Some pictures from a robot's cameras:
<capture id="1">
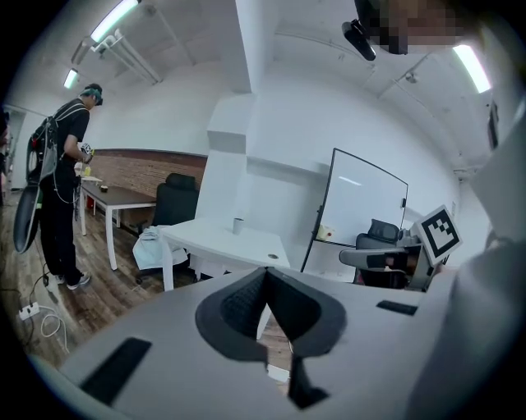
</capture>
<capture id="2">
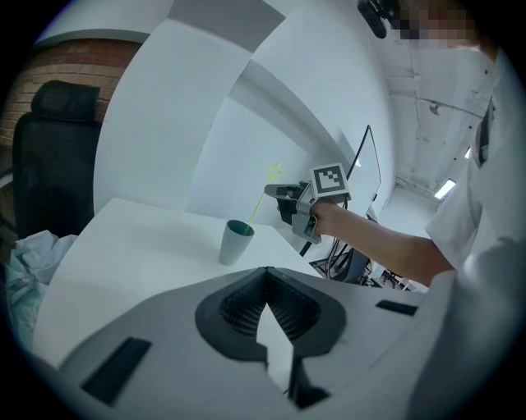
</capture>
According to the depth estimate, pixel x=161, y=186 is 38.6 cm from the camera.
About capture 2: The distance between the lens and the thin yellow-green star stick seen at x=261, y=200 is 86.9 cm.
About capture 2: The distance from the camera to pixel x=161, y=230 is 31.6 cm.
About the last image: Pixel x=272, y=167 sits 79.6 cm from the camera.
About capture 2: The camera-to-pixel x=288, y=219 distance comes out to 30.6 cm.
